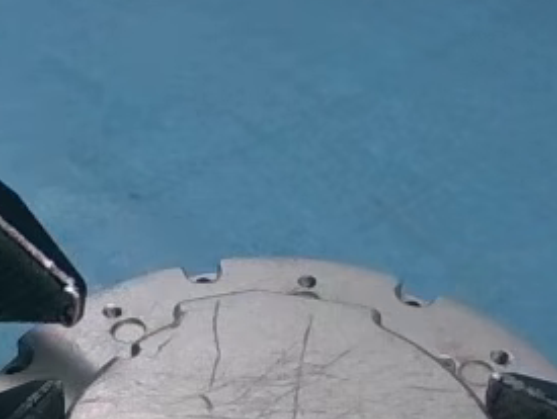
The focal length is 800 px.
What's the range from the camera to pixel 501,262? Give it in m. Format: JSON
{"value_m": 0.195}
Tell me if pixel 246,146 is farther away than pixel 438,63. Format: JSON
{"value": false}
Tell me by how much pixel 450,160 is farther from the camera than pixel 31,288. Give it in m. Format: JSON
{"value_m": 0.116}
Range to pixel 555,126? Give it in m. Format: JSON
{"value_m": 0.245}
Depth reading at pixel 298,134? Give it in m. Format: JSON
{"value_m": 0.236}
